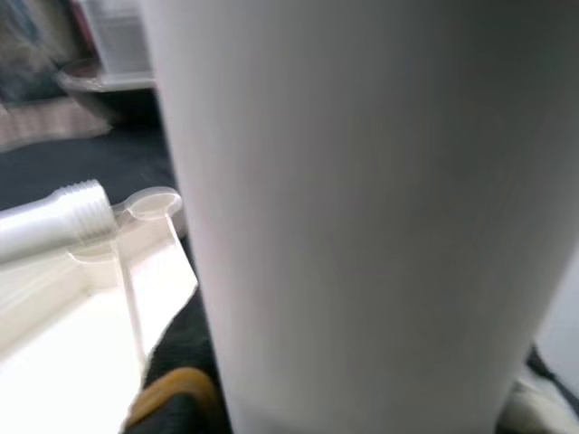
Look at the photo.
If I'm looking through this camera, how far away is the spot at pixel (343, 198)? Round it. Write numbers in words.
Five centimetres.
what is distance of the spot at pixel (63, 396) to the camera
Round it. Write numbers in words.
Twenty-one centimetres.
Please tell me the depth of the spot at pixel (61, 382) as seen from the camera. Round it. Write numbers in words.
Twenty-one centimetres.
